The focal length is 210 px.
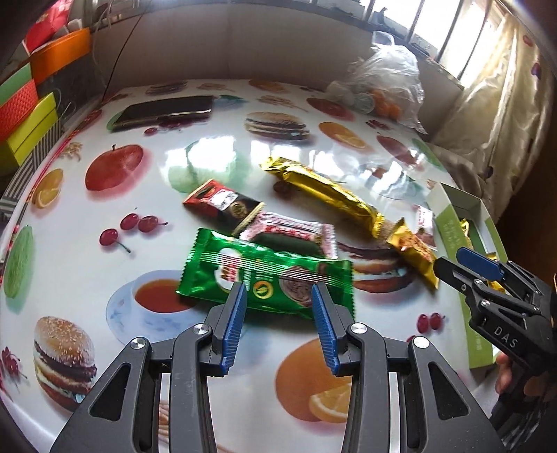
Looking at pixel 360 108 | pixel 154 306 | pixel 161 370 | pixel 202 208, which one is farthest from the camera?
pixel 360 108

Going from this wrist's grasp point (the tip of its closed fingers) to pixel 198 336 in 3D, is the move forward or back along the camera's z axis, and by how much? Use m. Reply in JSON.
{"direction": "back", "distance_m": 0.058}

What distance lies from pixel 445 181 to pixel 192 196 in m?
0.423

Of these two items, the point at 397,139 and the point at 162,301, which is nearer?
the point at 162,301

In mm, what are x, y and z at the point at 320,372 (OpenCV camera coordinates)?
(30, 96, 125)

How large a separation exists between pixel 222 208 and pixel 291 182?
0.073m

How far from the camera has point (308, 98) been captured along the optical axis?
36.6cm

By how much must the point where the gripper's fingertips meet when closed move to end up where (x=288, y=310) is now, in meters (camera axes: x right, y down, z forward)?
(0.008, 0.016, 0.007)

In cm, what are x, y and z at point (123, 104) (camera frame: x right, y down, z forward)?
(-29.4, -24.7, 27.3)

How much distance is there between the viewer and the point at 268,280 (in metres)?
0.143

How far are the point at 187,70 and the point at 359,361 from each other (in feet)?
1.825

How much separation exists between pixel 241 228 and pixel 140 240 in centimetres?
8.7

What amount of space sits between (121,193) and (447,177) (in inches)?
21.08

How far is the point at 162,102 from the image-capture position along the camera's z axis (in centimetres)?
26.5

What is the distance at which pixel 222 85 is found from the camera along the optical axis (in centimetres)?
34.5

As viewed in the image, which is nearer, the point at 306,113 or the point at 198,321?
the point at 198,321

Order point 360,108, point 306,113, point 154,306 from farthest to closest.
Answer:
1. point 360,108
2. point 306,113
3. point 154,306

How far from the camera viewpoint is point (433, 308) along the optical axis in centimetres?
16.4

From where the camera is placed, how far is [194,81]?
34.9 cm

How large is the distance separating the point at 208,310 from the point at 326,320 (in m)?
0.086

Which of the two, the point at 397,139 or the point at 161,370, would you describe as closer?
the point at 161,370

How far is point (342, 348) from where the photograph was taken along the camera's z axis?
71 millimetres

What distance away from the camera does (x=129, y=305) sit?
123 millimetres

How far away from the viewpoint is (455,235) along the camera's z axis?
0.193 m

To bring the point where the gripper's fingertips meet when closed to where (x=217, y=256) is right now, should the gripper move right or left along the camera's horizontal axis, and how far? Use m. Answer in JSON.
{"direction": "left", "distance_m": 0.042}

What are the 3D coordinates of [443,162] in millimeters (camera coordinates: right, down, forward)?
(514, -222, 487)

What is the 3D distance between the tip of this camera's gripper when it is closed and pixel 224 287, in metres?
0.035
